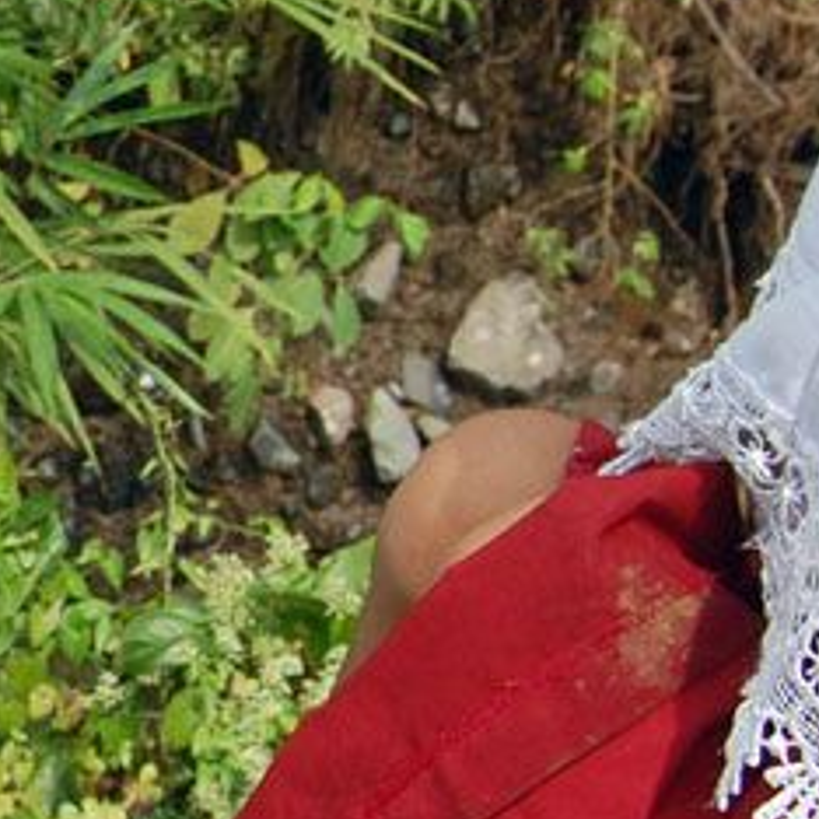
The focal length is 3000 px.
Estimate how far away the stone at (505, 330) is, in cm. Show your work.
Edge pixels: (511, 273), (510, 401)
True size ≈ 18.6 cm
Size in the image = √((511 - 510)² + (401 - 273)²) = 128 px
Distance = focal length × true size / size in the image = 3000 × 18.6 / 128 = 435.9 cm
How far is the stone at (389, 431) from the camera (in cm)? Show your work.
Edge pixels: (376, 387), (404, 478)
True size ≈ 13.4 cm
Size in the image = √((404 - 376)² + (478 - 387)²) = 95 px
Distance = focal length × true size / size in the image = 3000 × 13.4 / 95 = 423.2 cm
